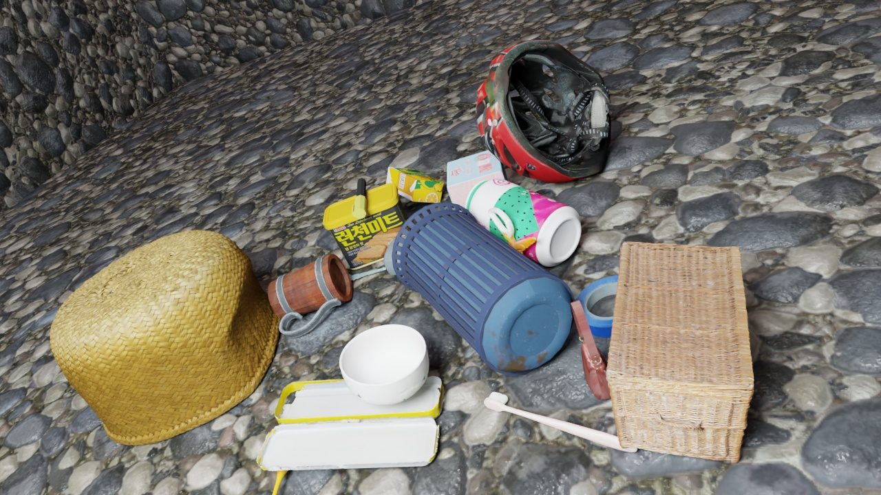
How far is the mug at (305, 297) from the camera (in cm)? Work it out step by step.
Edges: (275, 313), (350, 278)
Actual size parallel to the image plane ≈ 13.1 cm
Size in pixels = √((350 - 275)² + (313 - 278)²) = 83 px
Focal length ≈ 630 px
Distance = focal length × actual size / size in pixels = 630 × 13.1 / 83 = 99.4 cm
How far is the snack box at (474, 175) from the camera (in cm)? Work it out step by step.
Edges: (446, 186), (502, 168)
Actual size parallel to the image plane ≈ 10.1 cm
Size in pixels = √((502 - 446)² + (186 - 168)²) = 59 px
Distance = focal length × actual size / size in pixels = 630 × 10.1 / 59 = 107.8 cm
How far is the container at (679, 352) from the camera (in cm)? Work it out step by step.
Edges: (679, 245), (681, 456)
Actual size parallel to the image plane ≈ 20.3 cm
Size in pixels = √((681 - 679)² + (456 - 245)²) = 211 px
Distance = focal length × actual size / size in pixels = 630 × 20.3 / 211 = 60.6 cm
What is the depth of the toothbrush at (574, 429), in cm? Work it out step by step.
Edges: (485, 398), (637, 449)
Actual size parallel to the image plane ≈ 16.7 cm
Size in pixels = √((637 - 485)² + (449 - 398)²) = 160 px
Distance = focal length × actual size / size in pixels = 630 × 16.7 / 160 = 65.8 cm
